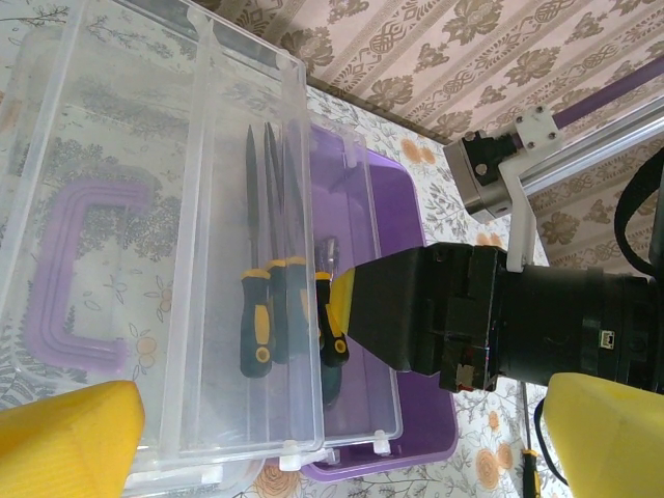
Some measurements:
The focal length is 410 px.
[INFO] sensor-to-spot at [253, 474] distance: 276mm
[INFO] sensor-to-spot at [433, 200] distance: 562mm
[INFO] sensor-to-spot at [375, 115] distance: 547mm
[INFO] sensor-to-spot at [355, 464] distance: 250mm
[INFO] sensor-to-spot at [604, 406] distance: 74mm
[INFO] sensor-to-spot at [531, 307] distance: 174mm
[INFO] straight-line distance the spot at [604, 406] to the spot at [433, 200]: 505mm
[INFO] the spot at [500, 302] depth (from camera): 177mm
